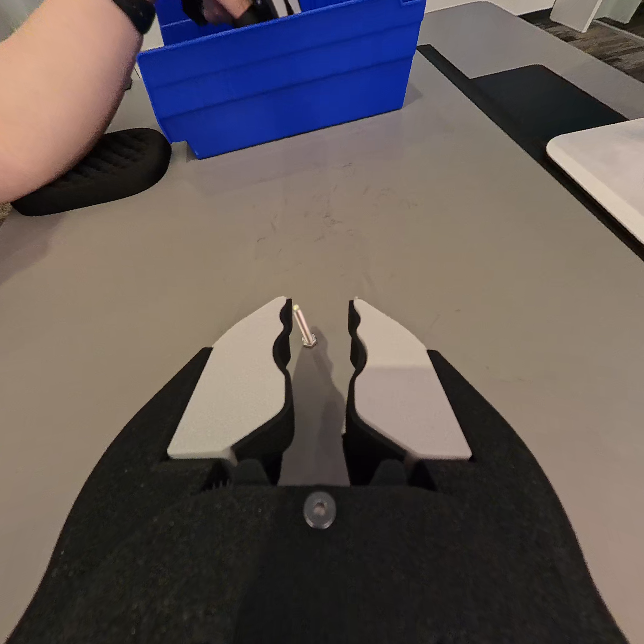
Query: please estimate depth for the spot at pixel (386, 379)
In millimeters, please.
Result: About 81 millimeters from the camera.
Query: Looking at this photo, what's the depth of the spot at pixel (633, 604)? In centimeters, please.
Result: It's 11.8 centimeters away.
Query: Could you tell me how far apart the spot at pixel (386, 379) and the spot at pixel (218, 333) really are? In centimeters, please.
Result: Around 16.2 centimeters, point to point.
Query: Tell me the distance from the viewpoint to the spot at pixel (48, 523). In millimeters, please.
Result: It's about 158 millimeters away.
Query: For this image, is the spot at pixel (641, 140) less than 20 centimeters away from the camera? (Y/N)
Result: N
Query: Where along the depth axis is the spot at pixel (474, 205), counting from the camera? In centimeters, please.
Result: Roughly 24.6 centimeters from the viewpoint.
